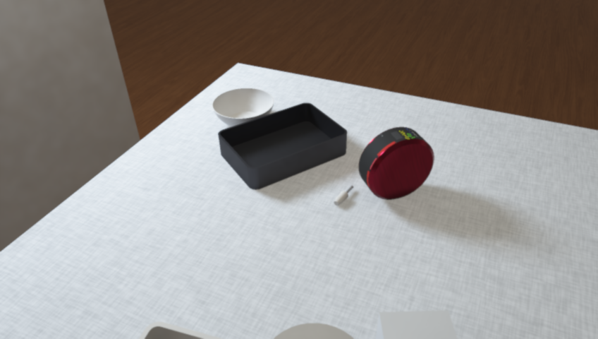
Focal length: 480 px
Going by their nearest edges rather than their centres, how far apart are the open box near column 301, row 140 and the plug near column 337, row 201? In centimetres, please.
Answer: 6.2
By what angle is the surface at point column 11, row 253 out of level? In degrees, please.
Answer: 0
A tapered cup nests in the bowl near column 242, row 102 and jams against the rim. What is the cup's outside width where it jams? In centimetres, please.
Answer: 8.9
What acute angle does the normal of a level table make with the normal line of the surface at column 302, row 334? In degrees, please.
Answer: 0
